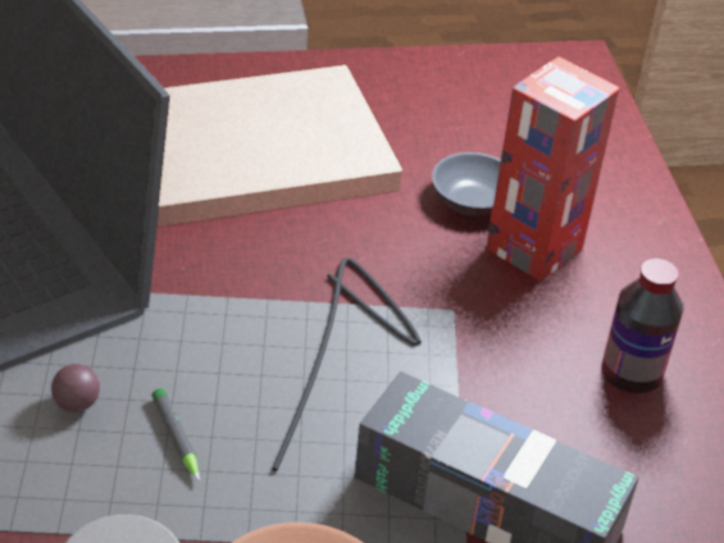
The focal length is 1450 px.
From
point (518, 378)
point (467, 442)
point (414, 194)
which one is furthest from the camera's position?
point (414, 194)

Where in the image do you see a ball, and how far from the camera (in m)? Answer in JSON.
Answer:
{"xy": [74, 388], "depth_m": 1.170}

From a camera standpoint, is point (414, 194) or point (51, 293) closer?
point (51, 293)

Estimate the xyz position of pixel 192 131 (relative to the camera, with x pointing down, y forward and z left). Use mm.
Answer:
(-140, 1449, 169)

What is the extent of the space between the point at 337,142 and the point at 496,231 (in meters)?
0.196

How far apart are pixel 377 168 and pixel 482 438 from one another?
390 millimetres

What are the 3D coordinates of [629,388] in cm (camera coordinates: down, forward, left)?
(10.1, 125.5, -23.1)

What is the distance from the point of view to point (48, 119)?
1.344m

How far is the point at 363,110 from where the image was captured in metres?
1.494

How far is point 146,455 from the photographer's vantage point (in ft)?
3.831

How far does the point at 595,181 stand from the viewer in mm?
1336

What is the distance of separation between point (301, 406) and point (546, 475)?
22.6cm

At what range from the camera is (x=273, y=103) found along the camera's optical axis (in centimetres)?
149.4

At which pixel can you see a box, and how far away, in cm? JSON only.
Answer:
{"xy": [271, 146], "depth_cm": 143.9}

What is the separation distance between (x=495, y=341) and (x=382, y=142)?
26.9cm

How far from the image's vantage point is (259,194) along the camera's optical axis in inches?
54.70

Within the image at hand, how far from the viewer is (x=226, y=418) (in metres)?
1.203

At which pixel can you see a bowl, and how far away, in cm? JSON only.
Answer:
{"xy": [467, 182], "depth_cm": 145.2}

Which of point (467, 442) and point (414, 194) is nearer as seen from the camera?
point (467, 442)

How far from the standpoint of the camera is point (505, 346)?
1.290 m
